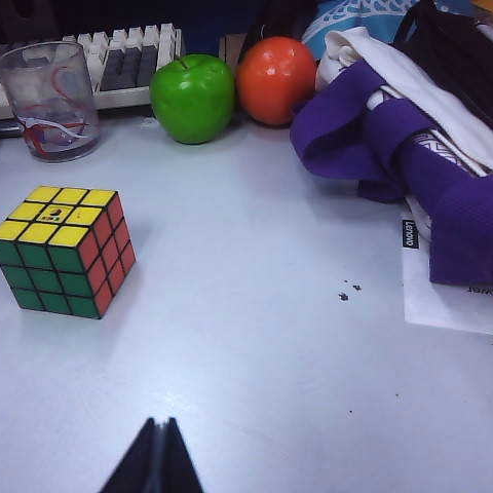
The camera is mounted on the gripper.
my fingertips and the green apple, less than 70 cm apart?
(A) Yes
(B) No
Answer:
A
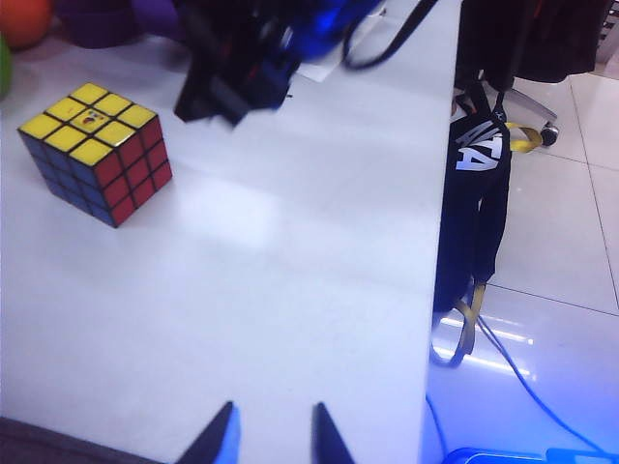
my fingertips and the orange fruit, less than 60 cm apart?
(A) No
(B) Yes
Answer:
B
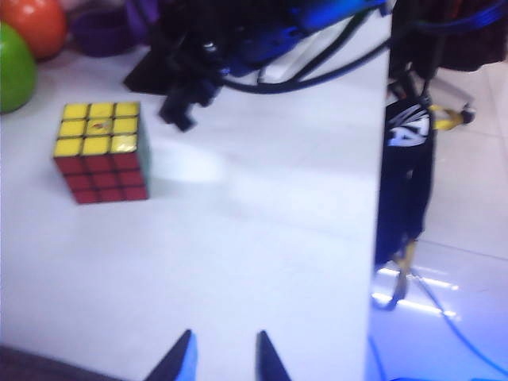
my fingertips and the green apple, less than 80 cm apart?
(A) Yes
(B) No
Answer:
A
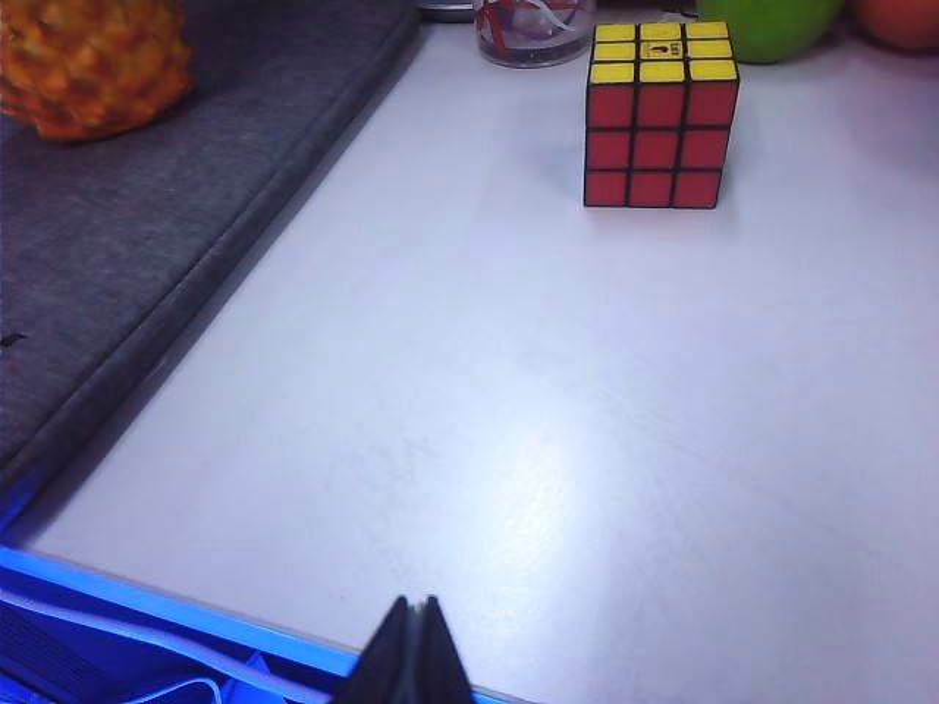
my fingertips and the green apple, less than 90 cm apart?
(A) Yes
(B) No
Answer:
A
